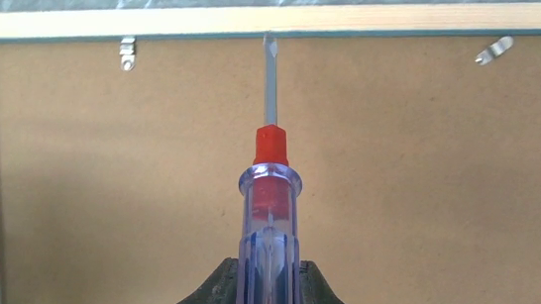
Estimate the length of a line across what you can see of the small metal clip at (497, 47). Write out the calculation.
True size: about 2.6 cm
Edges: (478, 63), (512, 37)
Size in pixels = sqrt((512 - 478)^2 + (63 - 37)^2) = 43 px
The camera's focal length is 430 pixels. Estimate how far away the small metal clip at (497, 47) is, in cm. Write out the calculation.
Distance from the camera = focal length * true size / size in pixels = 430 * 2.6 / 43 = 26.0 cm
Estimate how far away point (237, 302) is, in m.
0.127
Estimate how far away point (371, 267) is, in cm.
28.2
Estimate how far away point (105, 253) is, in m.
0.291
